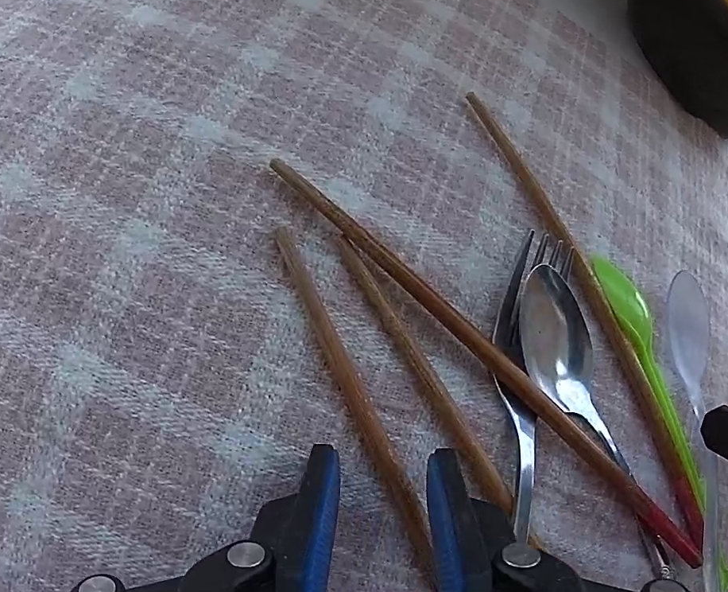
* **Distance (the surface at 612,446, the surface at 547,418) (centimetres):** 3.5
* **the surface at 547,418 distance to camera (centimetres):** 14.3
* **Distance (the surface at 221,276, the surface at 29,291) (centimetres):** 5.5
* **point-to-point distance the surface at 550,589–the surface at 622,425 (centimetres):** 12.0
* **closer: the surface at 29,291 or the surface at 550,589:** surface at 550,589
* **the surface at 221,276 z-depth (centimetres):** 13.0
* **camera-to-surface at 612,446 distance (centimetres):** 15.3
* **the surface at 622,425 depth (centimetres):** 16.1
